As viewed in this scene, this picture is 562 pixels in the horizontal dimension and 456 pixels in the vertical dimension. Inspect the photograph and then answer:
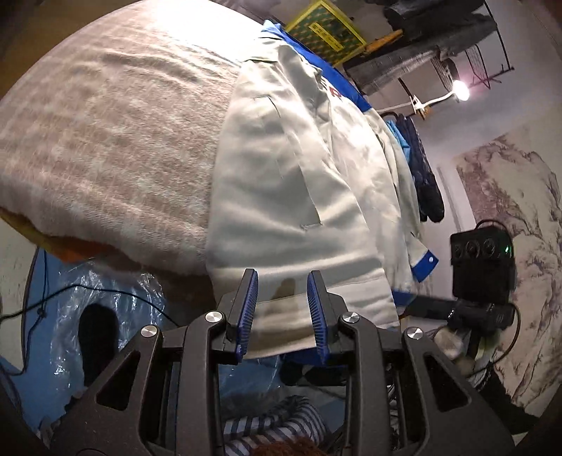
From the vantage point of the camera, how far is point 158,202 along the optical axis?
14.2cm

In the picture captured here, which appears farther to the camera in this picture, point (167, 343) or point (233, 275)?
point (233, 275)

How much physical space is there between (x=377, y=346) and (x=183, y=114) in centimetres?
22.6

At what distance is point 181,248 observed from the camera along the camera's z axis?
0.149 meters

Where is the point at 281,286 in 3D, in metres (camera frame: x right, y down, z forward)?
(0.000, 0.049, 0.163)

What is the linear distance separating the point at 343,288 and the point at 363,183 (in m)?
0.281

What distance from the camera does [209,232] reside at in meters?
0.158

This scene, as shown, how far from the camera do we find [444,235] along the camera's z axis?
1.116 metres

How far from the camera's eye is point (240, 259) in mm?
160

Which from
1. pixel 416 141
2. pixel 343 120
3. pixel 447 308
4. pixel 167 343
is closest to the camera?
pixel 167 343

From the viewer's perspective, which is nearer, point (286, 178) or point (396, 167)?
point (286, 178)

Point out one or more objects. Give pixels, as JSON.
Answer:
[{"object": "beige blanket", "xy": [105, 123]}, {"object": "lit lamp", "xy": [461, 90]}, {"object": "hem", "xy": [285, 316]}, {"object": "pale grey jacket", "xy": [299, 175]}, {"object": "striped sleeve", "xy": [281, 421]}, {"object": "stand", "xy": [483, 263]}]

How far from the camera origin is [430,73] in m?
0.977

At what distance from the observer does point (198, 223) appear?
0.522ft

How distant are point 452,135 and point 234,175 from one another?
1.829m

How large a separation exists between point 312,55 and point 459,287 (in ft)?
2.152

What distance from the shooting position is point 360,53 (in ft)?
2.697

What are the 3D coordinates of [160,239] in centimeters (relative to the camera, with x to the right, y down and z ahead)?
(-8.9, 1.3, 14.1)
